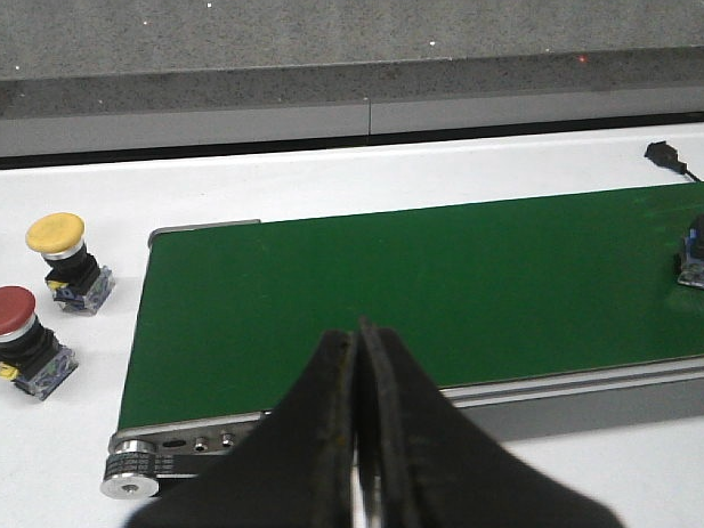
**Check if the surface at (348, 14) is closer to camera than the surface at (130, 236).**
no

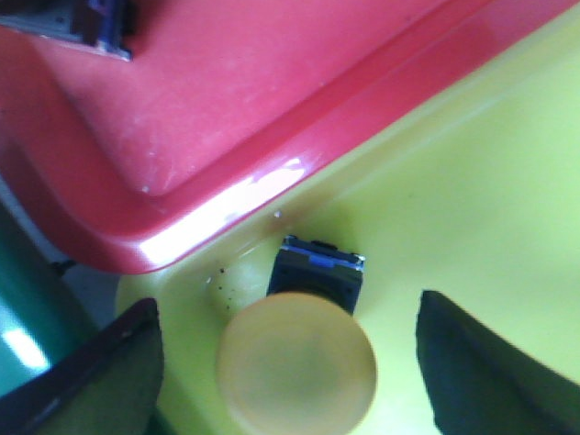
**Check if the surface at (494, 375) is closer to camera than the surface at (230, 252).**
yes

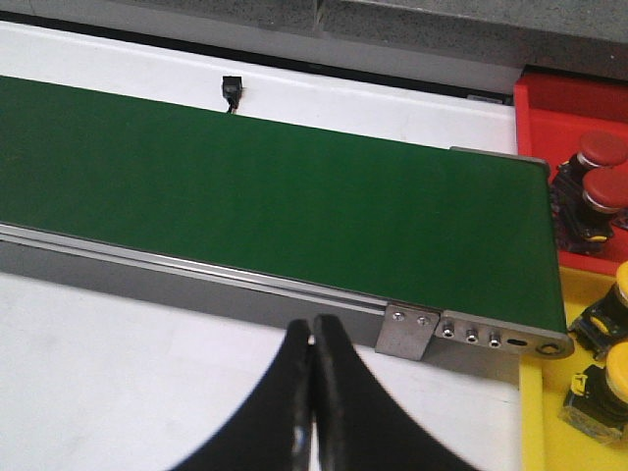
**Check if the surface at (393, 223) is closer to camera than the surface at (312, 18).**
yes

